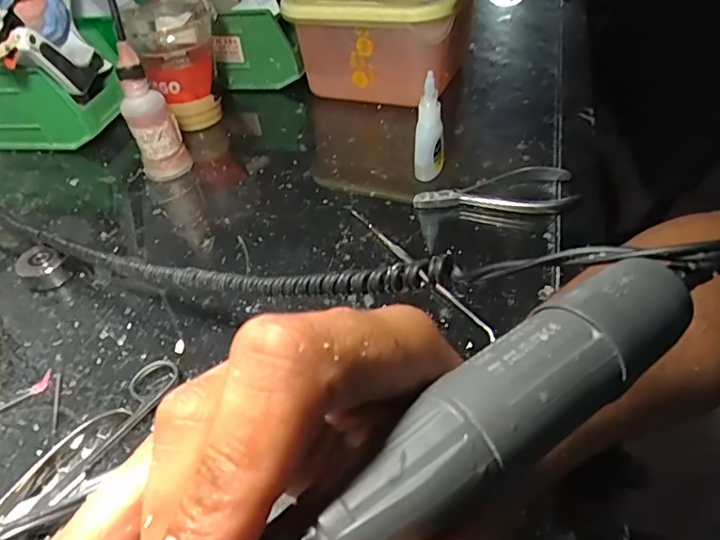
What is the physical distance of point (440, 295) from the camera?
0.352 m

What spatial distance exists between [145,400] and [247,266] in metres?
0.126

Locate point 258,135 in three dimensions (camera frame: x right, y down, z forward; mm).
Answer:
(-130, -171, 683)

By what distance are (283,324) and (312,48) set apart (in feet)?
1.703

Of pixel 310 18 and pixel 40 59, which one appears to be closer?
pixel 40 59

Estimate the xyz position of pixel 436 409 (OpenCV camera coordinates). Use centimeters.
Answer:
(1.6, 2.9, 11.1)

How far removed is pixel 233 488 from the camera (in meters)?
0.089

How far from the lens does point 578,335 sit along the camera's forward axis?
0.124m

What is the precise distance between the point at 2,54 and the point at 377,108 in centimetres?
34.0

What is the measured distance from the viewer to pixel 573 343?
12.3cm

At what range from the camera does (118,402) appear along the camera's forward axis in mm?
319

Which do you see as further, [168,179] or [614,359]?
[168,179]

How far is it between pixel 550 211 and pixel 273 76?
0.373 meters

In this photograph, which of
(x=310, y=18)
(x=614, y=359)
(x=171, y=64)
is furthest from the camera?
(x=171, y=64)

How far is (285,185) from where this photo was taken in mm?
474

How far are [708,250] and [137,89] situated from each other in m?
0.443

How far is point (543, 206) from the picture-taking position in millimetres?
399

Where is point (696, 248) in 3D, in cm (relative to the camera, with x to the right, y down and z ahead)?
(9.0, -0.6, 14.3)

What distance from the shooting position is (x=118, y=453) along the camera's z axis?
29.2 centimetres

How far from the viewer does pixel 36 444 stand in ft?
0.994

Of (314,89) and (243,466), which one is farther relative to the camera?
(314,89)

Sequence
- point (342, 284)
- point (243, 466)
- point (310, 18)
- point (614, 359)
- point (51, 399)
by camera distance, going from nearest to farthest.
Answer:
point (243, 466), point (614, 359), point (342, 284), point (51, 399), point (310, 18)

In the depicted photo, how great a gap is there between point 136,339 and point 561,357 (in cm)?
30.9
